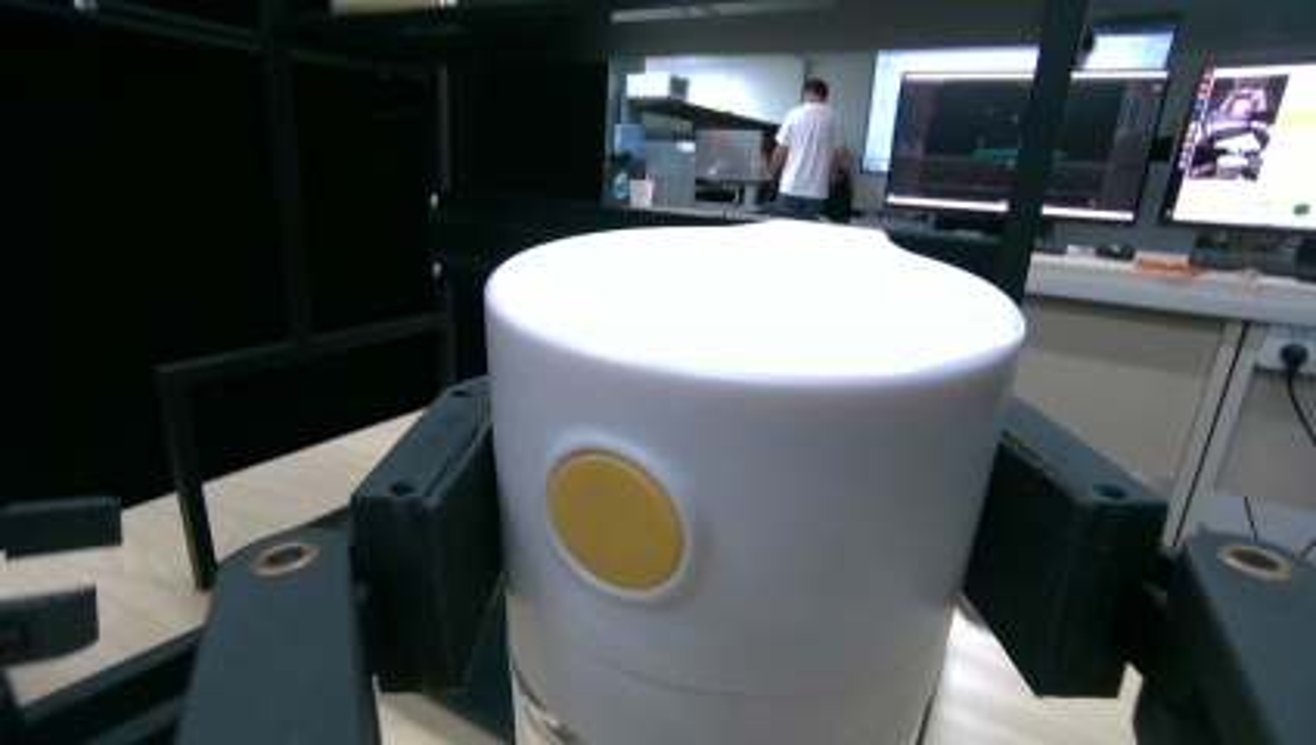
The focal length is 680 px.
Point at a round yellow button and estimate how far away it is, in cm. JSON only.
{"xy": [616, 519], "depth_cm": 6.0}
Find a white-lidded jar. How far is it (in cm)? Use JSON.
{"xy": [752, 467], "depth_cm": 5.5}
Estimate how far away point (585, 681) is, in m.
0.069
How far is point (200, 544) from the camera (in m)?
0.383
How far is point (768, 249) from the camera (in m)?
0.086
